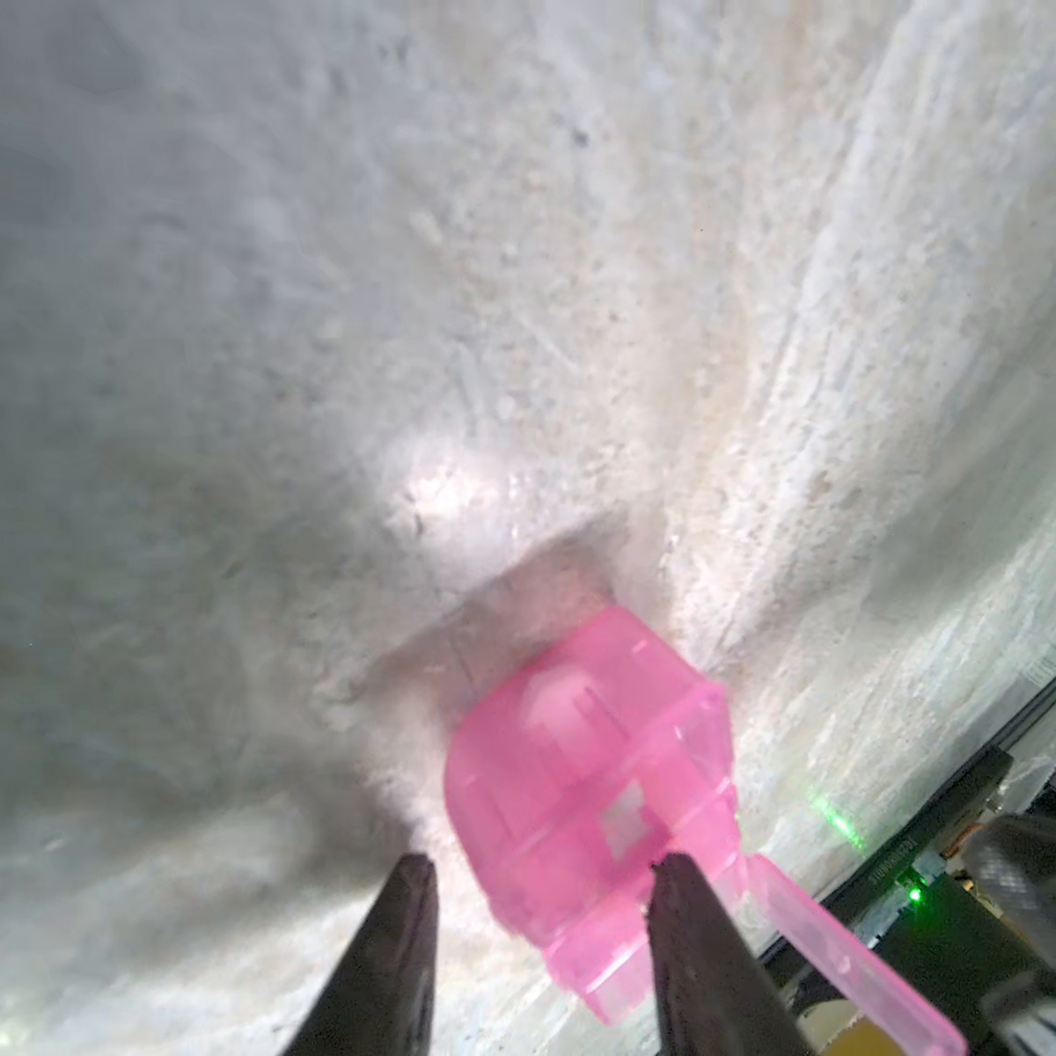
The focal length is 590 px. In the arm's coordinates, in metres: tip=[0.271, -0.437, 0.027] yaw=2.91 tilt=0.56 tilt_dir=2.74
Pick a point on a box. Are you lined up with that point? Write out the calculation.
Box: pixel (583, 777)
Spot straight below the gripper: (540, 874)
Error right in the image ~ 0.005 m
Error up in the image ~ 0.022 m
Image right, in the arm's axes = (cos(yaw), sin(yaw)) = (cos(2.91), sin(2.91)) = (-0.973, 0.230)
Image up, in the arm's axes = (-sin(yaw), cos(yaw)) = (-0.230, -0.973)
Move = error right * image right + error up * image up = 0.005 * (-0.973, 0.230) + 0.022 * (-0.230, -0.973) = (-0.010, -0.020) m
Target = tip + move = (0.271, -0.437) + (-0.010, -0.020) = (0.261, -0.457) m
Distance to move = sqrt((-0.010)**2 + (-0.020)**2) = 0.022 m
Lined up (within 0.02 m)? 0.022 >= 0.02, so no
